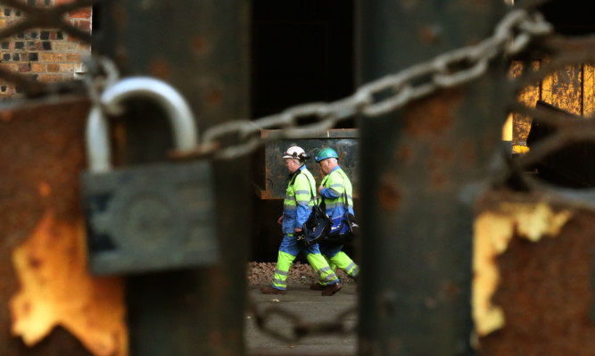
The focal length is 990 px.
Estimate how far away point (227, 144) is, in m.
0.534
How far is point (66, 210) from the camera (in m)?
0.531
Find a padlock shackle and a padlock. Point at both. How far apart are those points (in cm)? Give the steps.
Padlock shackle: at (138, 91), depth ≈ 50.9 cm
Padlock: at (147, 194), depth ≈ 50.4 cm
Gap across the image ≈ 5.3 cm
Depth gap = 50.9 - 50.4 = 0.5 cm
Straight-line distance = √(gap across the image² + depth gap²) = √(5.3² + 0.5²) = 5.3 cm
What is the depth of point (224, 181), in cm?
53.6
